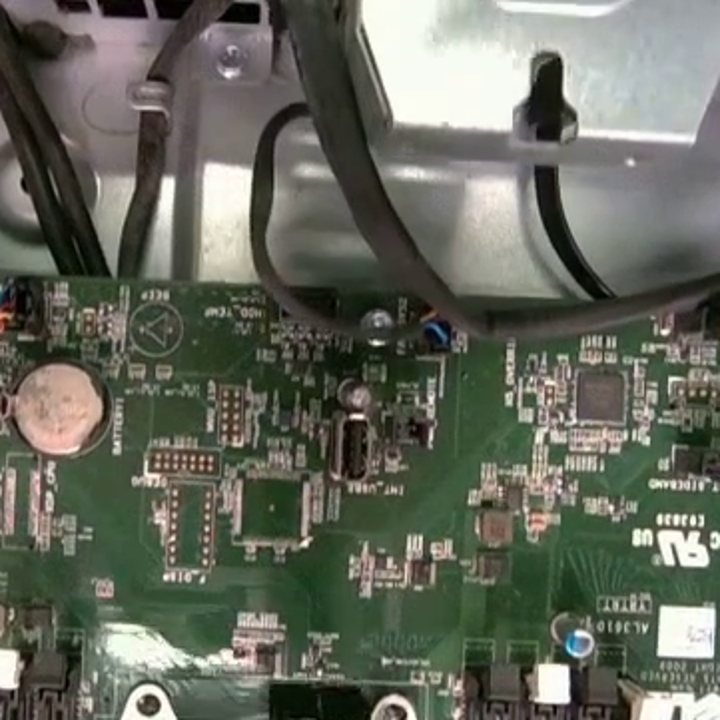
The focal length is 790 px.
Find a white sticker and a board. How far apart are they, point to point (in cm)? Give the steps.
White sticker: pixel (685, 627), depth ≈ 18.0 cm
Board: pixel (290, 501), depth ≈ 18.0 cm
Offset in the image plane ≈ 9.5 cm
Depth offset = 18.0 - 18.0 = 0.0 cm
Straight-line distance = sqrt(offset in the image plane^2 + depth offset^2) = sqrt(9.5^2 + 0.0^2) = 9.5 cm
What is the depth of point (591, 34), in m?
0.10
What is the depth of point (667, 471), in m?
0.18
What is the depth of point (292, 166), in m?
0.20
